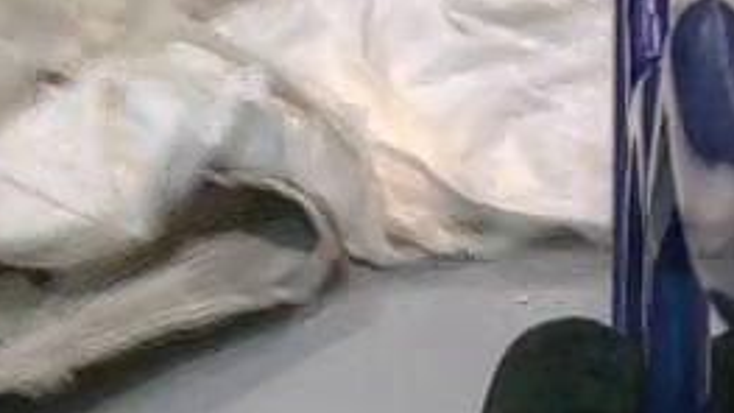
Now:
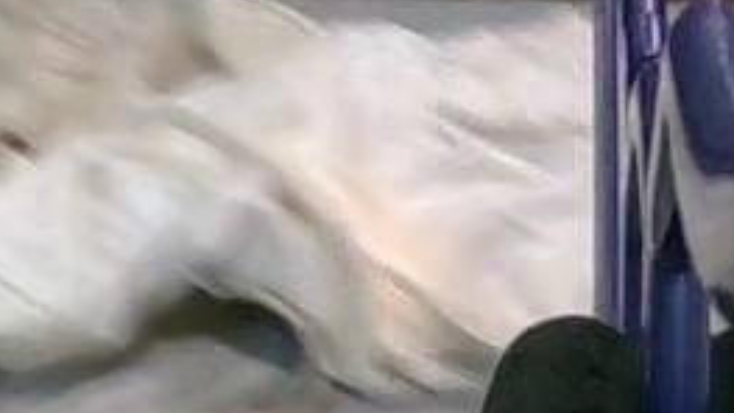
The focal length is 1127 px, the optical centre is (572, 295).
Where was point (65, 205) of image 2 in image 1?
[94, 124]
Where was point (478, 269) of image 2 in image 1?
[487, 142]
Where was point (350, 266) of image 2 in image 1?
[357, 151]
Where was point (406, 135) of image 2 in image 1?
[416, 29]
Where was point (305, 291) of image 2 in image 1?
[312, 176]
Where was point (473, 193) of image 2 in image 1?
[486, 76]
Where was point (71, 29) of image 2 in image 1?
out of view
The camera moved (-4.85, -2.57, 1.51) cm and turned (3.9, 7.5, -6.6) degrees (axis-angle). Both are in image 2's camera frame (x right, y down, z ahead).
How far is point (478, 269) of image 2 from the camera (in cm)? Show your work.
Match in image 1: (487, 142)
Lens distortion: small
Corrected for the turn = (487, 142) rotated by (-3.9, -7.5, 6.6) degrees = (352, 200)
Disparity in x = 352 - 478 = -126 px
Pixels from centre = 352 - 572 = -220 px
Depth = (focal length * move right - pixels from centre * move ahead) / disparity = (1127 * (-4.85) - (-220) * 1.51) / (-126) = (-5465.95 - (-332.2)) / (-126) = -5133.75 / (-126) = 40.7 cm
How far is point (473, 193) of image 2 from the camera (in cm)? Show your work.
Match in image 1: (486, 76)
Lens distortion: small
Corrected for the turn = (486, 76) rotated by (-3.9, -7.5, 6.6) degrees = (359, 135)
Disparity in x = 359 - 473 = -114 px
Pixels from centre = 359 - 572 = -213 px
Depth = (focal length * move right - pixels from centre * move ahead) / disparity = (1127 * (-4.85) - (-213) * 1.51) / (-114) = (-5465.95 - (-321.63)) / (-114) = -5144.32 / (-114) = 45.1 cm
